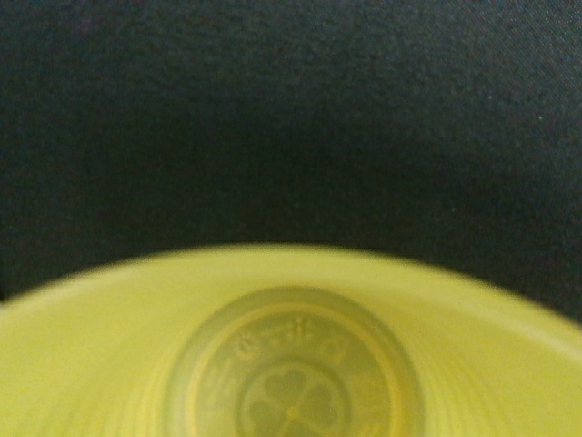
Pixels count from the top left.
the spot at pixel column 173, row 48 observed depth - 118 mm
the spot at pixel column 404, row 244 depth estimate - 117 mm
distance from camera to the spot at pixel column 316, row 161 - 117 mm
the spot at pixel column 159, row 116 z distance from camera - 118 mm
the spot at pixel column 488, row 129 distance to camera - 116 mm
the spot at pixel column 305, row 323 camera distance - 116 mm
